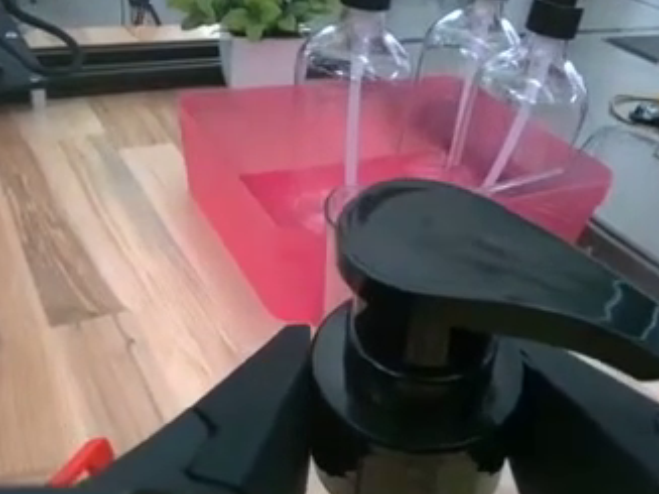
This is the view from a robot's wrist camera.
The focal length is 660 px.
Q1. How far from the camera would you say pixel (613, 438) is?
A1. ~67 mm

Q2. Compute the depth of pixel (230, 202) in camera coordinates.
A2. ~375 mm

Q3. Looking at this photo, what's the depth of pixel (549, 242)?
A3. ~78 mm

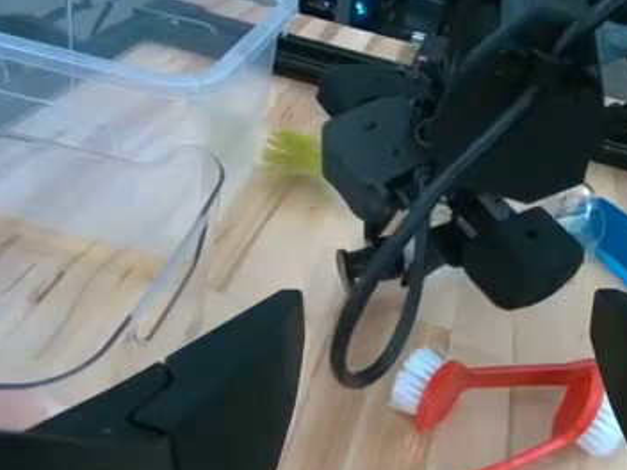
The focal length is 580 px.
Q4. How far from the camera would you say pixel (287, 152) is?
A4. ~512 mm

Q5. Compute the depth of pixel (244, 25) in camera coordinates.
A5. ~453 mm

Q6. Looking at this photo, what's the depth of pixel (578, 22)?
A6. ~180 mm

